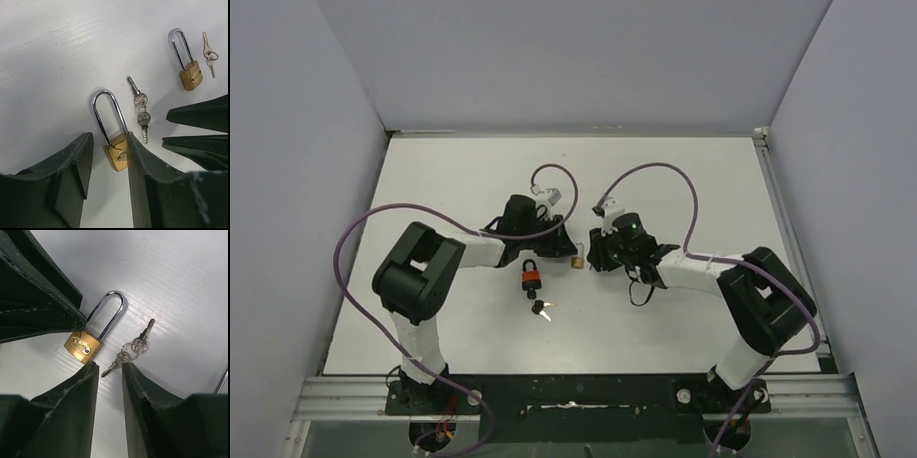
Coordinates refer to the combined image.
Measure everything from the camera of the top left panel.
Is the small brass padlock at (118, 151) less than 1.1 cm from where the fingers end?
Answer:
No
